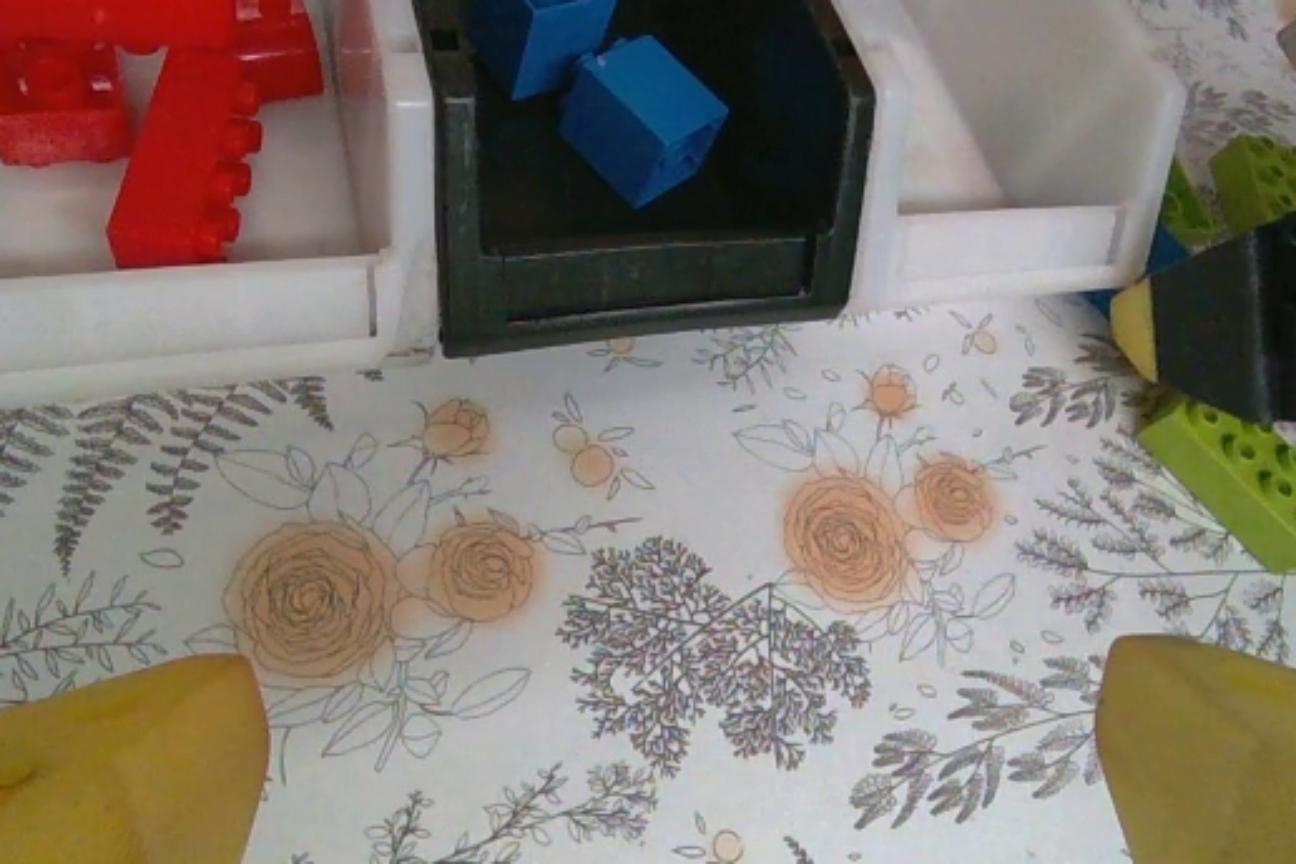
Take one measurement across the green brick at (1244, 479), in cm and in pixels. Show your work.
Real span: about 3.4 cm
Edges: (1211, 513), (1282, 442)
Apparent span = sqrt((1282 - 1211)^2 + (513 - 442)^2) = 100 px
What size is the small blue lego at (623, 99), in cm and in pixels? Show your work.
Real span: about 5.0 cm
Edges: (582, 58), (693, 170)
Apparent span = sqrt((693 - 582)^2 + (170 - 58)^2) = 158 px
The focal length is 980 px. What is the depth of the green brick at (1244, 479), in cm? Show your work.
Distance = focal length * real span / apparent span = 980 * 3.4 / 100 = 33.3 cm
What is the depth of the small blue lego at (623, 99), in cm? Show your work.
Distance = focal length * real span / apparent span = 980 * 5.0 / 158 = 31.0 cm
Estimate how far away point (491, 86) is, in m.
0.33
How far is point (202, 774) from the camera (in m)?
0.08
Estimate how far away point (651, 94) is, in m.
0.31
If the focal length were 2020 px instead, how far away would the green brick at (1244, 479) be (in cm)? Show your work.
Distance = focal length * real span / apparent span = 2020 * 3.4 / 100 = 68.7 cm
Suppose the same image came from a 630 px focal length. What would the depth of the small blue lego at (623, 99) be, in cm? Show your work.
Distance = focal length * real span / apparent span = 630 * 5.0 / 158 = 19.9 cm
